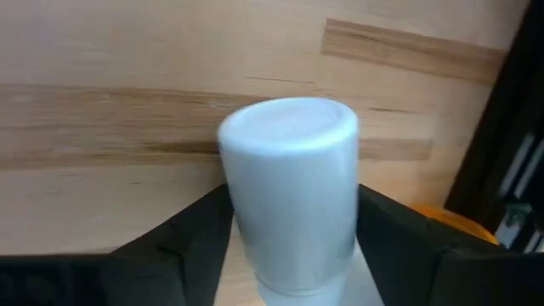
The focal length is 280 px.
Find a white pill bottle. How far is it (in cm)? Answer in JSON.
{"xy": [289, 184], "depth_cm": 8.1}
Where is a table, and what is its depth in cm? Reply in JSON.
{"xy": [127, 101], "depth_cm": 9.7}
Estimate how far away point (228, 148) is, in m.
0.082
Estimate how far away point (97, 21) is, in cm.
8.5
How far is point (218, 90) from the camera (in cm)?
10.6
